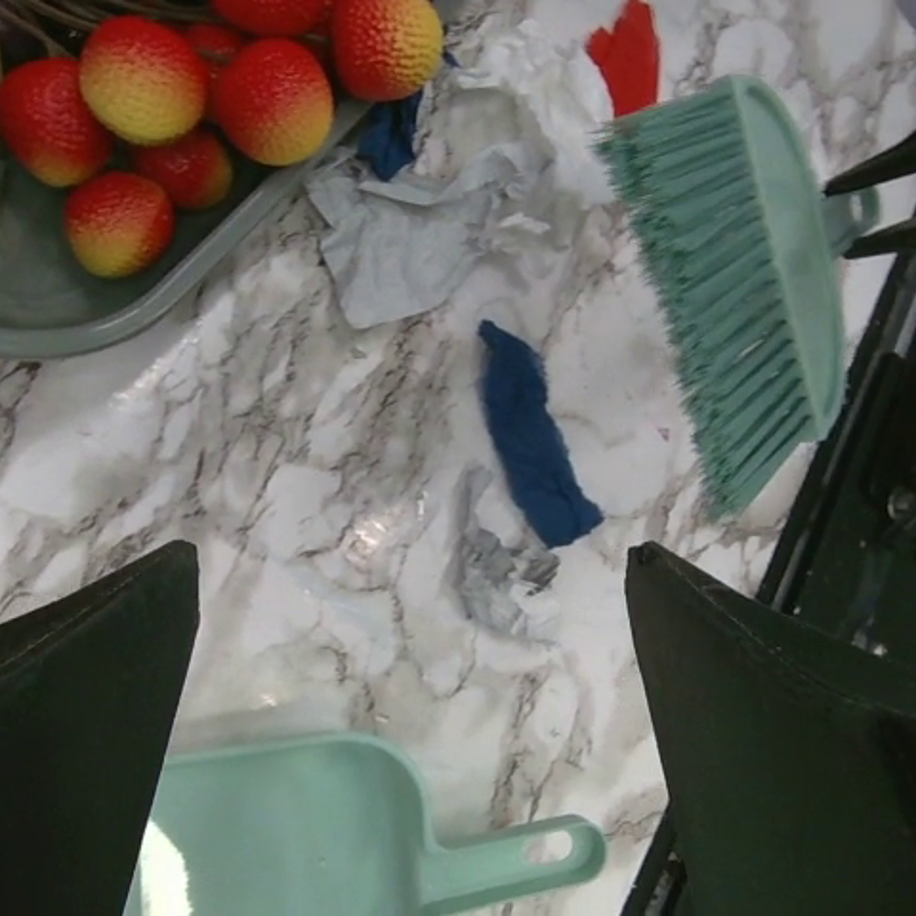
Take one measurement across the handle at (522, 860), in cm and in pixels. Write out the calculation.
Physical size ≈ 8.3 cm
Endpoints: (421, 886), (603, 841)
Size in pixels = √((603 − 421)² + (886 − 841)²) = 187 px
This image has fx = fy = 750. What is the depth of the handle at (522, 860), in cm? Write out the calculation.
Depth = focal length × physical size / size in pixels = 750 × 8.3 / 187 = 33.3 cm
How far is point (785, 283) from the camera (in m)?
0.242
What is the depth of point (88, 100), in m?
0.229
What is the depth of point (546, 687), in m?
0.371
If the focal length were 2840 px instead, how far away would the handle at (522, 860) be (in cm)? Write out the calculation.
Depth = focal length × physical size / size in pixels = 2840 × 8.3 / 187 = 126.1 cm
